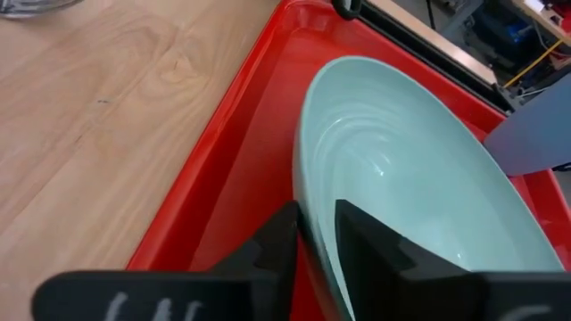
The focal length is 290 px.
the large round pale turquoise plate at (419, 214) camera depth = 182 mm
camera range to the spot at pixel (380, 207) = 171 mm
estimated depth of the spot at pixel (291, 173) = 182 mm
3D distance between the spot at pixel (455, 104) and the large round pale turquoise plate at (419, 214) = 200 mm
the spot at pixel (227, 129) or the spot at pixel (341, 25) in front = The spot at pixel (227, 129)
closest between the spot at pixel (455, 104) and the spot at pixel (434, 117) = The spot at pixel (434, 117)
